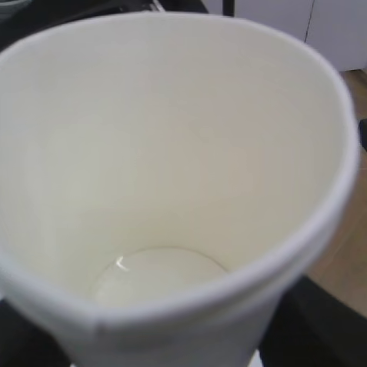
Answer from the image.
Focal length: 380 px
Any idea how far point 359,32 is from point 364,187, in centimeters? Around 89.1 cm.
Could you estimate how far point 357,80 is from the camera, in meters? The depth is 2.067 m.
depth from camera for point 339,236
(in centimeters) It's 130.6 cm away.
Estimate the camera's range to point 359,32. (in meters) Point 359,32 sits about 1.910 m away.
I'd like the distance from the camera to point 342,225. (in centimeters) Around 134.3 cm.
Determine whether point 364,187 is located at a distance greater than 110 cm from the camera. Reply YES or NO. YES
